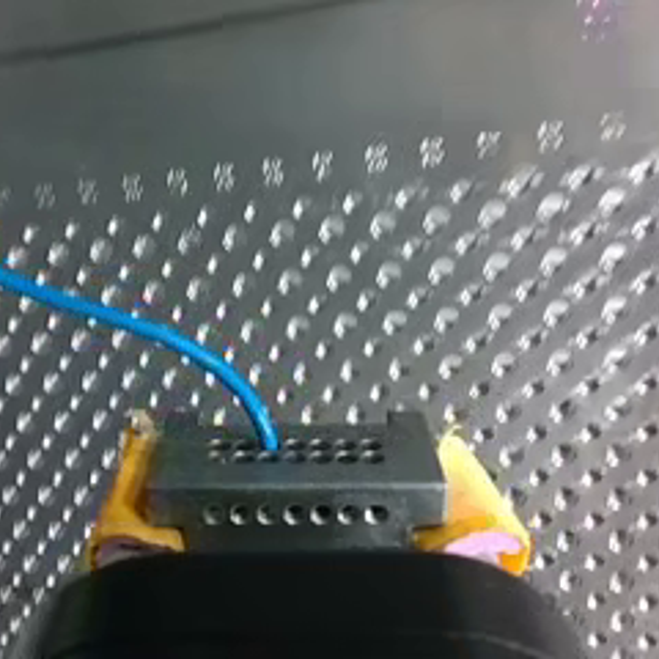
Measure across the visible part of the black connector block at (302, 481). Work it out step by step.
True size ≈ 4.0 cm
Edge pixels: (146, 484), (443, 480)
Apparent size = √((443 − 146)² + (484 − 480)²) = 297 px
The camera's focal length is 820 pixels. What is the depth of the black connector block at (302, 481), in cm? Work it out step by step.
Depth = focal length × true size / apparent size = 820 × 4.0 / 297 = 11.0 cm
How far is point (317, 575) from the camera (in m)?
0.079
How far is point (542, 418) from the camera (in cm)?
32.5
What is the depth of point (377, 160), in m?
0.303
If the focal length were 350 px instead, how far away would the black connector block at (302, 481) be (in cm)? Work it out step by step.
Depth = focal length × true size / apparent size = 350 × 4.0 / 297 = 4.7 cm
